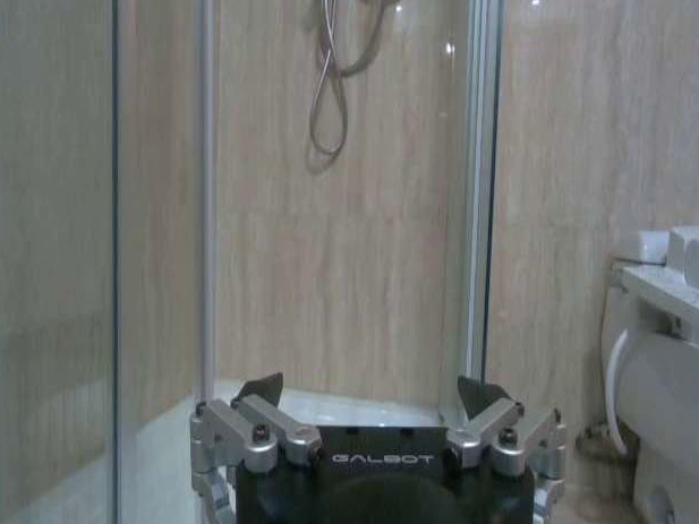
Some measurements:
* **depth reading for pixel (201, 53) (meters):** 0.449
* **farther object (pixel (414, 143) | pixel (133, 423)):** pixel (414, 143)
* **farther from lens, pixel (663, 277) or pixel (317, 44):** pixel (317, 44)
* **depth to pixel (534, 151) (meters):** 1.107
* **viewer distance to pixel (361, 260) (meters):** 1.195
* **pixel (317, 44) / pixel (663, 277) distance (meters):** 1.056
